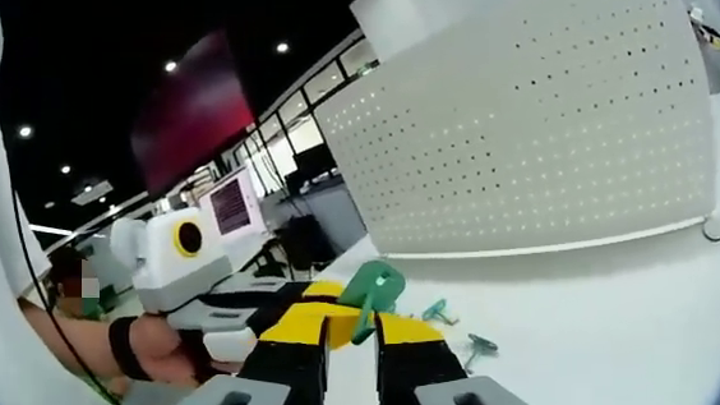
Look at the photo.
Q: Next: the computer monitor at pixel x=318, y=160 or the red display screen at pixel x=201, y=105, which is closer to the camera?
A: red display screen
